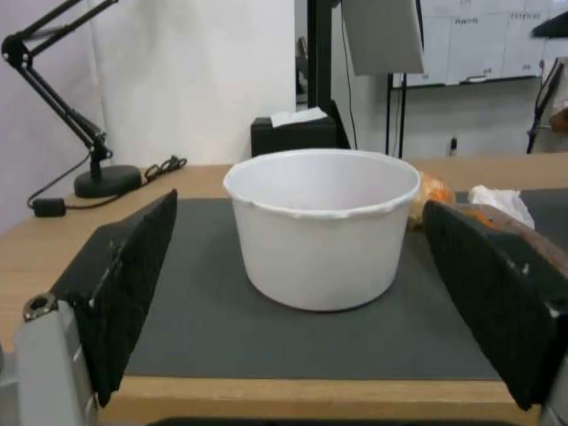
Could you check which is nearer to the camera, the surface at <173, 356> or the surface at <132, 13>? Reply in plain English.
the surface at <173, 356>
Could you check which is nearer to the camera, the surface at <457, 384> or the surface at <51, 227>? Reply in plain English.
the surface at <457, 384>
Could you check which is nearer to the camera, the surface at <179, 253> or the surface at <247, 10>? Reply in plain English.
the surface at <179, 253>
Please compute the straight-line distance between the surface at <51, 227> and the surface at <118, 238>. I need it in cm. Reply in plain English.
The distance is about 58.2 centimetres.
